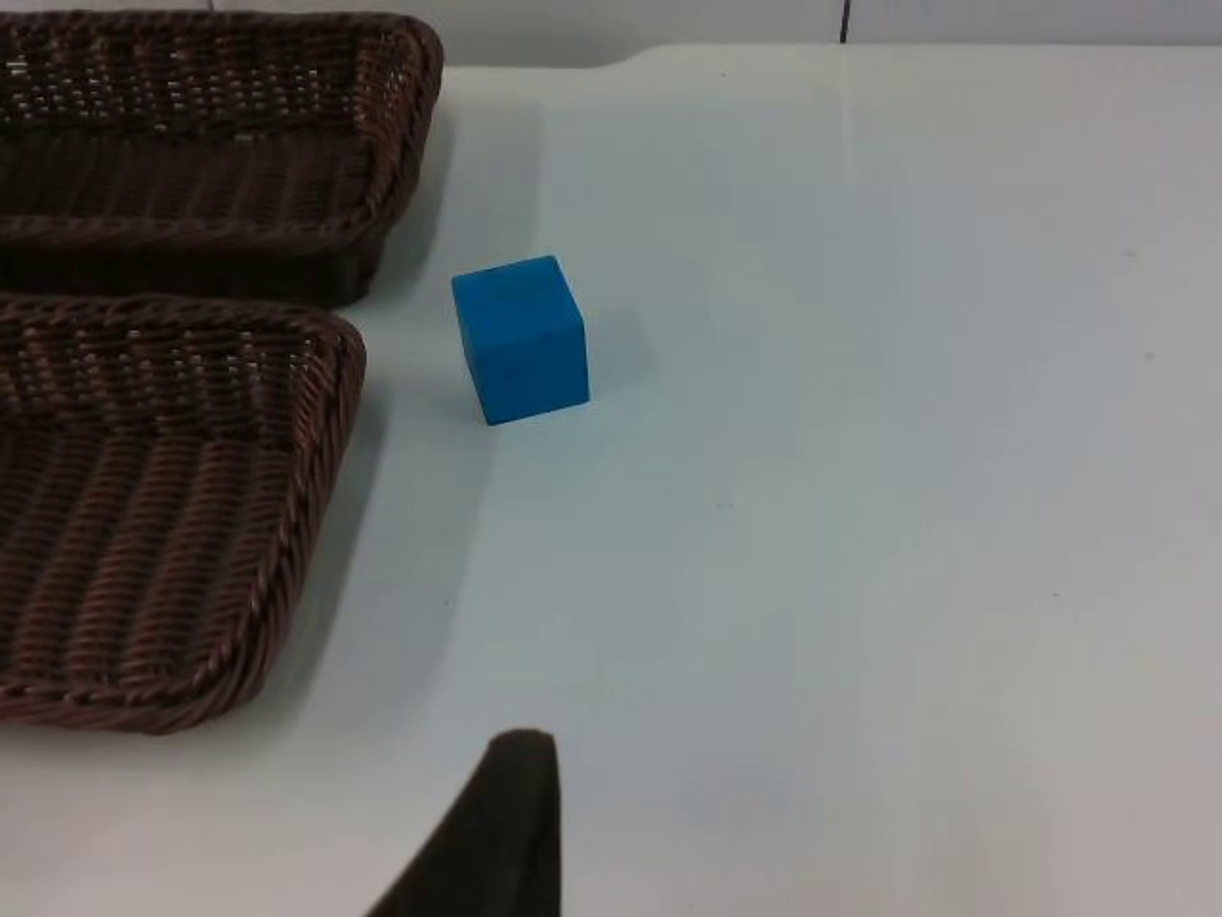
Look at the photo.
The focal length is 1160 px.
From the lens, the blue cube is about 19.5 in away.
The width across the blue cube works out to 2.0 in.
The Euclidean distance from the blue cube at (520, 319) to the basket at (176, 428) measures 6.2 in.
